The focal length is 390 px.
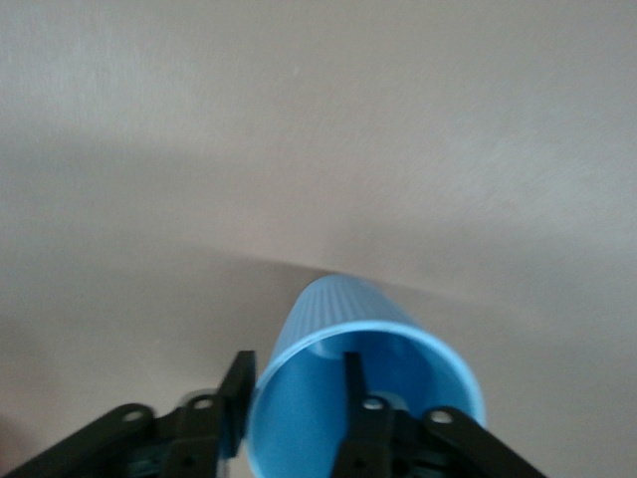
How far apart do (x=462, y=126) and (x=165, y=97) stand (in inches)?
6.29

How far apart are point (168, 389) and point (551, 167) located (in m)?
0.26

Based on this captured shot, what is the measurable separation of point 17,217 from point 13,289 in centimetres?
4.2

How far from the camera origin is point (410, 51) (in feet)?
0.66

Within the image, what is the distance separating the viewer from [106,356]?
0.750 ft

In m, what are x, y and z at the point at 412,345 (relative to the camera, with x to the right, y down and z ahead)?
(0.043, 0.048, 0.183)

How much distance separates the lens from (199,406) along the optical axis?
0.378 feet

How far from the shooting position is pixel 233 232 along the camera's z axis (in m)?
0.22

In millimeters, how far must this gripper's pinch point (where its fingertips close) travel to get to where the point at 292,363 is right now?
30

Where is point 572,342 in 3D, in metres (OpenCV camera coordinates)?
(0.154, 0.061, 0.235)

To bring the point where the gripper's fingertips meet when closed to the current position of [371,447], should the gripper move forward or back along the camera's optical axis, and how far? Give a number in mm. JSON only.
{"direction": "back", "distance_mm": 74}

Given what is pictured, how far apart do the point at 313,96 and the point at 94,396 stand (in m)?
0.22

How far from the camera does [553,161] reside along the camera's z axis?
0.703ft

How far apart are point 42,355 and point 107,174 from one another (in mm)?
117

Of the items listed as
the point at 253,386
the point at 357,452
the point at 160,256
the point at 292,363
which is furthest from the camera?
the point at 160,256

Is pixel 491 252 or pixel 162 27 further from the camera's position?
pixel 491 252

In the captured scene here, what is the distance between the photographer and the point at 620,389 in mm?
242

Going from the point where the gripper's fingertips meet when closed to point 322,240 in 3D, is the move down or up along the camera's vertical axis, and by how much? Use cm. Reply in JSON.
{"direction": "up", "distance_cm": 6.4}

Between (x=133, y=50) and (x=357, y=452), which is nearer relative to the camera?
(x=357, y=452)

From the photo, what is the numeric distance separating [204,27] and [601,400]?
1.054ft

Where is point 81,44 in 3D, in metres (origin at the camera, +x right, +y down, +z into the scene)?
(-0.124, -0.102, 0.197)

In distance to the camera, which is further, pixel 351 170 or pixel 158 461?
pixel 351 170

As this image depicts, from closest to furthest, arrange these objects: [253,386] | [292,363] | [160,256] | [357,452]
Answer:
[357,452], [253,386], [292,363], [160,256]

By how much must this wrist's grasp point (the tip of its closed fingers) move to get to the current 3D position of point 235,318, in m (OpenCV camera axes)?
(-0.040, -0.018, 0.062)

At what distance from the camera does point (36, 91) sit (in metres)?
0.20

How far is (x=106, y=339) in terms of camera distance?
8.92 inches

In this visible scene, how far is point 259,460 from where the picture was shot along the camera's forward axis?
0.418ft
